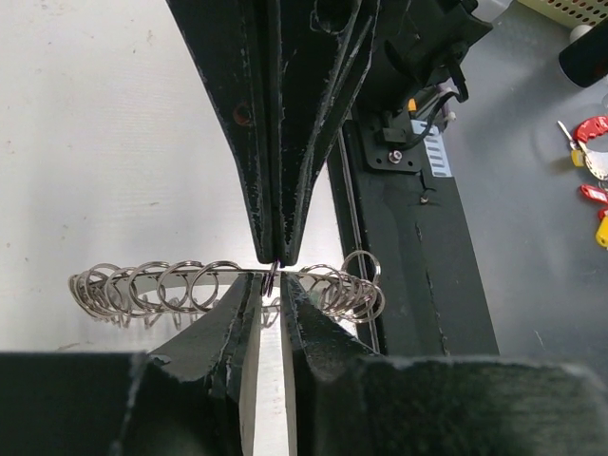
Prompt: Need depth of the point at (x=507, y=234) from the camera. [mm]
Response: 483 mm.

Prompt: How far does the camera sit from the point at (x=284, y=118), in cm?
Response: 10.5 cm.

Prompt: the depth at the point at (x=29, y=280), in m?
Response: 0.280 m.

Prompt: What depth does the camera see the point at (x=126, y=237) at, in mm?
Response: 317 mm.

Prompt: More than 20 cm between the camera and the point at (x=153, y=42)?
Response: Yes.

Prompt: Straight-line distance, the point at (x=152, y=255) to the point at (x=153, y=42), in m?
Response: 0.213 m.

